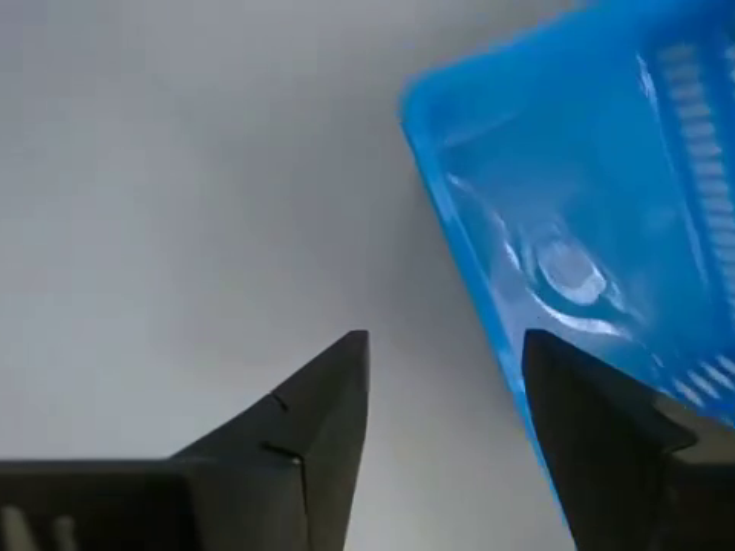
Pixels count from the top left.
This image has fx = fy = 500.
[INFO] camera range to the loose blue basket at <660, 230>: 18 cm
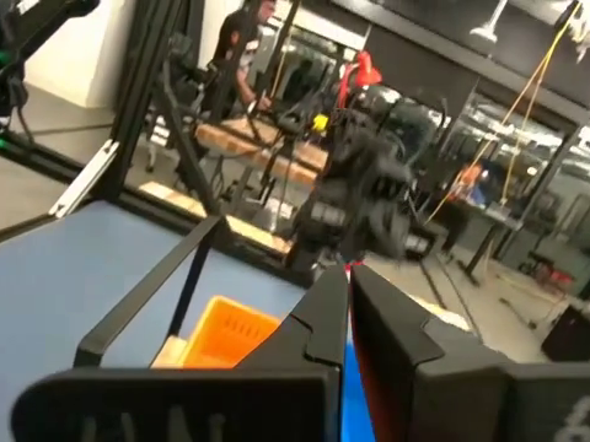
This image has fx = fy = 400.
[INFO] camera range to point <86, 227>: 63 cm
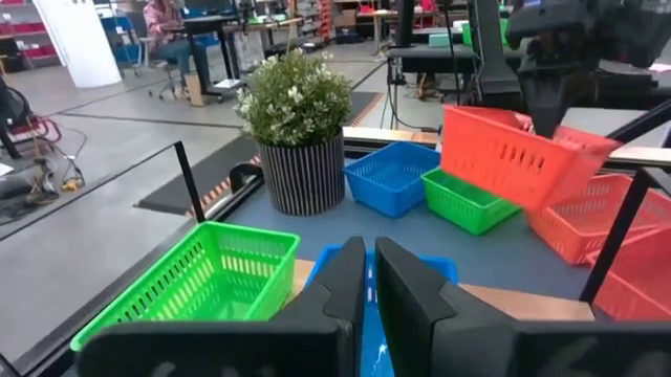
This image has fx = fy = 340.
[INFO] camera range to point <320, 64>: 47 cm
